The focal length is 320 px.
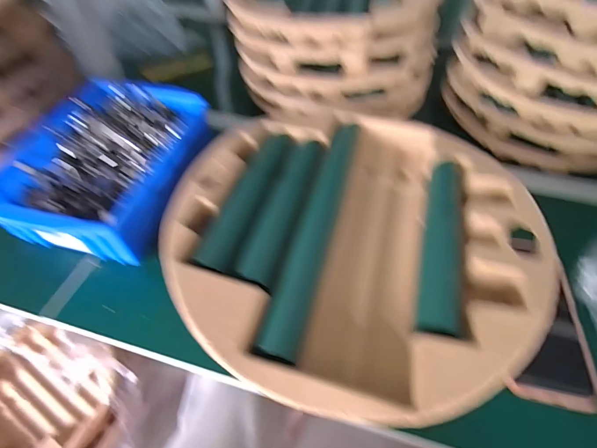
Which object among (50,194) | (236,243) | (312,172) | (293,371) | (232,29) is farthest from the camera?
(232,29)

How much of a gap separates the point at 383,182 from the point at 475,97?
0.28m

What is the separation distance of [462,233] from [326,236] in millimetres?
115

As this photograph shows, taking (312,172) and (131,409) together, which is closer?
(312,172)

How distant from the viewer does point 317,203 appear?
31.0cm

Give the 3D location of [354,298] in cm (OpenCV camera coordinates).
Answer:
(4.6, 6.0, 26.2)

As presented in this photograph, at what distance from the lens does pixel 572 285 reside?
34.9 cm

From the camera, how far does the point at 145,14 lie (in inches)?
27.67

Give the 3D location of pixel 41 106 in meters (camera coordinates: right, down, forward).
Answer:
(-0.360, -0.164, 0.454)

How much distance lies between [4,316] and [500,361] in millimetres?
996

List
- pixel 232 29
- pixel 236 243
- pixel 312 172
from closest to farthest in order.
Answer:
1. pixel 236 243
2. pixel 312 172
3. pixel 232 29

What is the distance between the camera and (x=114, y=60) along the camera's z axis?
0.52 m

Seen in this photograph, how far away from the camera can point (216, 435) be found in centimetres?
35.7

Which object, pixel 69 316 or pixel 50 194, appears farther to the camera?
pixel 50 194

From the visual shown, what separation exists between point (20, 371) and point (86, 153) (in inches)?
27.30

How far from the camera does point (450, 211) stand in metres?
0.29

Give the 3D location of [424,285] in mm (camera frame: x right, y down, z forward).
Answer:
(101, 49, 260)

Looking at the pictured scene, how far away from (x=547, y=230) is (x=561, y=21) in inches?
11.25

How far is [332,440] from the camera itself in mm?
865

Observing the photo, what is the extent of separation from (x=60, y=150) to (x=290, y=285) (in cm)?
33.8

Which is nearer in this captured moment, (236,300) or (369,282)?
(236,300)

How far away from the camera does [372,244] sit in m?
0.30

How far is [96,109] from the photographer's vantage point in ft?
1.46
